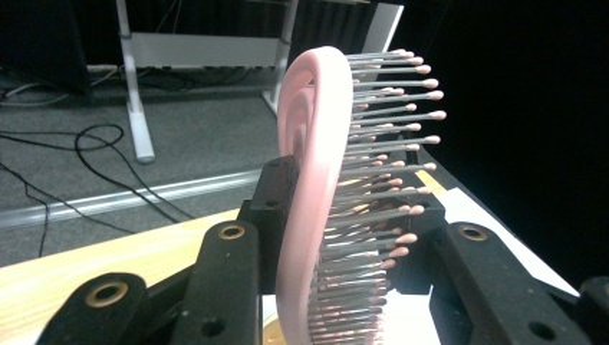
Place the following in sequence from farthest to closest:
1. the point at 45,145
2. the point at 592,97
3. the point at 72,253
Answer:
1. the point at 45,145
2. the point at 592,97
3. the point at 72,253

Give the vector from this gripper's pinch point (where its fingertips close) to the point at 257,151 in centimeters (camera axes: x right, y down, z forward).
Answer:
(-23.7, -11.1, 140.8)

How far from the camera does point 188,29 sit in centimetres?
160.5

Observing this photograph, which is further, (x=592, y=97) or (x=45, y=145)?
(x=45, y=145)

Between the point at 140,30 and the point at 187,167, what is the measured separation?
0.760 metres

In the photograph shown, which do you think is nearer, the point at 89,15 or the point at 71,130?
the point at 71,130

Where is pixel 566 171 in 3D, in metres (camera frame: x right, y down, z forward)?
(0.728, -0.003, 0.859)

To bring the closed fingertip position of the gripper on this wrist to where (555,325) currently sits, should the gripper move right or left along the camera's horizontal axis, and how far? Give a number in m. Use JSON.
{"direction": "right", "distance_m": 0.030}

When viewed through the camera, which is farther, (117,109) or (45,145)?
(117,109)

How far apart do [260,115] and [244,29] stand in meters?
0.480

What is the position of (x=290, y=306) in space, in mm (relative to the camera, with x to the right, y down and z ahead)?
(-3, 31, 73)

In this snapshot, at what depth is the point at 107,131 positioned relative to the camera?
1.408 meters

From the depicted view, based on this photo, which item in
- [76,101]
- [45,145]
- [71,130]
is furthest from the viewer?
[76,101]

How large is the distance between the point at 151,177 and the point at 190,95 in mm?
682

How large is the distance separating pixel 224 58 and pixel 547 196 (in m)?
1.451

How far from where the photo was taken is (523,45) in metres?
0.930

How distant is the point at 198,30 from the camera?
162.9 centimetres

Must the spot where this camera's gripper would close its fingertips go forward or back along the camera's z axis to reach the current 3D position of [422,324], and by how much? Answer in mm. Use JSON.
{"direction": "forward", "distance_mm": 251}

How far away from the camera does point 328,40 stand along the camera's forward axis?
7.334ft

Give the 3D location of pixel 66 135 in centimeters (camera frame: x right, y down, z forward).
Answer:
(-102.5, -15.9, 133.3)

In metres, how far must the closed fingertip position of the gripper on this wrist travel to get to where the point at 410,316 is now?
0.324

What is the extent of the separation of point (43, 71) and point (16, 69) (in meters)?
0.145

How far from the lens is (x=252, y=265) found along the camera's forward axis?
2.48 inches

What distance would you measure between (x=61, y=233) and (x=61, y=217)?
6.6 centimetres

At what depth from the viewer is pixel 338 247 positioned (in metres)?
0.081

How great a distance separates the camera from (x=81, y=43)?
128.2 cm

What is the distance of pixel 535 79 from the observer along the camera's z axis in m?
0.911
